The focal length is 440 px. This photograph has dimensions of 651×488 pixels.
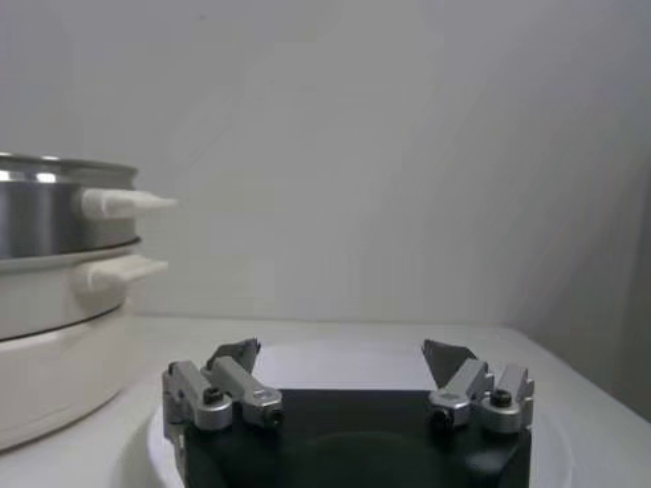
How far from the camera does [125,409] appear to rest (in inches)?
15.27

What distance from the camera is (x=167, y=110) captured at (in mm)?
683

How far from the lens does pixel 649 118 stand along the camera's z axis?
68.9 cm

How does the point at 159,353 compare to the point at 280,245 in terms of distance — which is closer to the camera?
the point at 159,353

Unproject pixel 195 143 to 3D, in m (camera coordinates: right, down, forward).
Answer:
(-0.205, -0.157, 0.690)

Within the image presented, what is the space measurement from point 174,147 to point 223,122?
88 mm

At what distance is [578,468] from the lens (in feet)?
1.068

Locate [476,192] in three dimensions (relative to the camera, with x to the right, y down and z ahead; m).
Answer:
(0.240, -0.081, 0.702)

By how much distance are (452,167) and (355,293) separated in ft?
0.829

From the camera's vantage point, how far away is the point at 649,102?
0.685 m

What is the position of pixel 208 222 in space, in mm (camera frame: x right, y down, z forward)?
(-188, -35, 704)

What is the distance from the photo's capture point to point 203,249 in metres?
0.710

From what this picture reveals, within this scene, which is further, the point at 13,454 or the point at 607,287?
the point at 607,287

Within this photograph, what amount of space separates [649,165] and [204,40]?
0.723 metres

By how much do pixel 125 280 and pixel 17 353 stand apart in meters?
0.089

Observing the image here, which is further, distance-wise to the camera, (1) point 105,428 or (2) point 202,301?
(2) point 202,301

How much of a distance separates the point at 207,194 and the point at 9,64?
36.4cm

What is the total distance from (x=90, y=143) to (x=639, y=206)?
88.6cm

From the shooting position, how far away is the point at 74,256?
34.5 cm

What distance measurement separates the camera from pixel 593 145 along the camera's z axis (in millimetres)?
695

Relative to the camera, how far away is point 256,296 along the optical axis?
71.7 cm

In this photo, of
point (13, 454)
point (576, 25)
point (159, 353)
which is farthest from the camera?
point (576, 25)

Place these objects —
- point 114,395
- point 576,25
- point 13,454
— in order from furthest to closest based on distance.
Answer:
1. point 576,25
2. point 114,395
3. point 13,454
